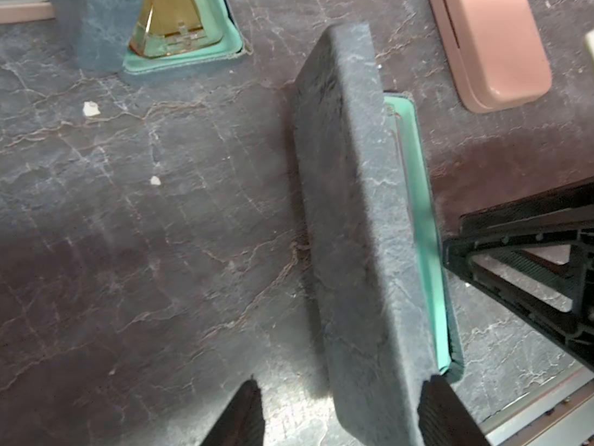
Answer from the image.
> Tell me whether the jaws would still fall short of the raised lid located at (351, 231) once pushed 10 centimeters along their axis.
No
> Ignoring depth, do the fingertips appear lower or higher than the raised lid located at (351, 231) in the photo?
Lower
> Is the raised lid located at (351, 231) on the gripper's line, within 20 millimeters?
Yes
